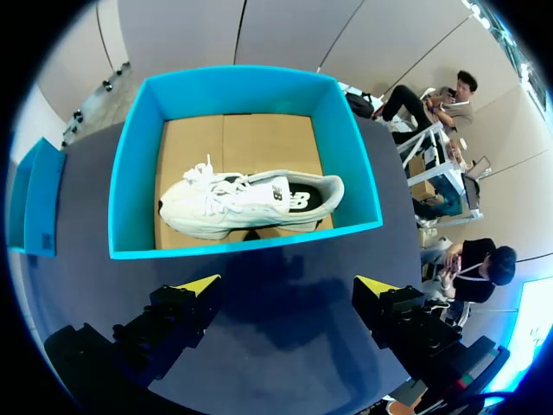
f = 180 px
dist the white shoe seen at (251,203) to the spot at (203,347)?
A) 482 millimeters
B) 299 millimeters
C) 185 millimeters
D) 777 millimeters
B
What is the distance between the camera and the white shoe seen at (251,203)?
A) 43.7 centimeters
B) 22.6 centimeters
B
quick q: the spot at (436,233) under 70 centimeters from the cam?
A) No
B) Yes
A
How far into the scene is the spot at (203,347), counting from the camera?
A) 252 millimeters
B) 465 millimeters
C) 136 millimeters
A
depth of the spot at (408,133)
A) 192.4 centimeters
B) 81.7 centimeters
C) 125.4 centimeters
C
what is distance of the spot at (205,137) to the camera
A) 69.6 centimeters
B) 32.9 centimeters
B
